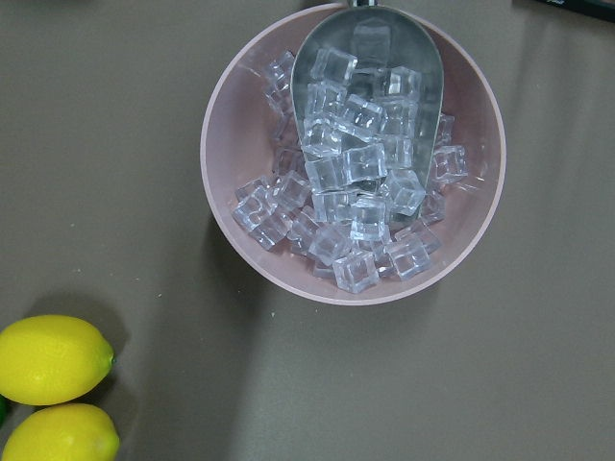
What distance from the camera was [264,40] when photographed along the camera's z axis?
29.9 cm

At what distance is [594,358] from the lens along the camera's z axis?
380 mm

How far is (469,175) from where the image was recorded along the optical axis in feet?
1.074

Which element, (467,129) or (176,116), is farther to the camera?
(176,116)

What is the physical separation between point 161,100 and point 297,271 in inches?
7.80

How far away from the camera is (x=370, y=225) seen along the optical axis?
300mm

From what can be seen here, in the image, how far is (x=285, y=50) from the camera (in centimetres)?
32.0

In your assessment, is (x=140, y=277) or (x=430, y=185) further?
(x=140, y=277)

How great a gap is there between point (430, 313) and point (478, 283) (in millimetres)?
48

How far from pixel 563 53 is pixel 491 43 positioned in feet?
0.210

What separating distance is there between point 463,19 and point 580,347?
0.993ft

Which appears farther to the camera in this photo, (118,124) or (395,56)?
(118,124)

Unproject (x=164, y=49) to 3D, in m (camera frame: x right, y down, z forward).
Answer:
(-0.127, -0.159, 0.392)

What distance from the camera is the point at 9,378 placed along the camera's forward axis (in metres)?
0.320

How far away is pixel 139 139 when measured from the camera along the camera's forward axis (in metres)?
0.389

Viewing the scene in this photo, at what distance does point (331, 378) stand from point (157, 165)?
23.8cm

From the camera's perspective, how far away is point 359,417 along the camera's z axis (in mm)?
378

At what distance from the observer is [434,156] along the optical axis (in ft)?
1.087

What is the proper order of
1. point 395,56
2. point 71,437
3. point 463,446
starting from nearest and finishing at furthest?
point 395,56, point 71,437, point 463,446

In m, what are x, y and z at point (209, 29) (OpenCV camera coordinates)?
(-0.088, -0.177, 0.393)

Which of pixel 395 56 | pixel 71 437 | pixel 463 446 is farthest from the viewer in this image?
pixel 463 446

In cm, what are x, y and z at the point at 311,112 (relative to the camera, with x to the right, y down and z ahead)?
(0.2, -8.0, 30.6)

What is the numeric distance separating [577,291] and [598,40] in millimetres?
222
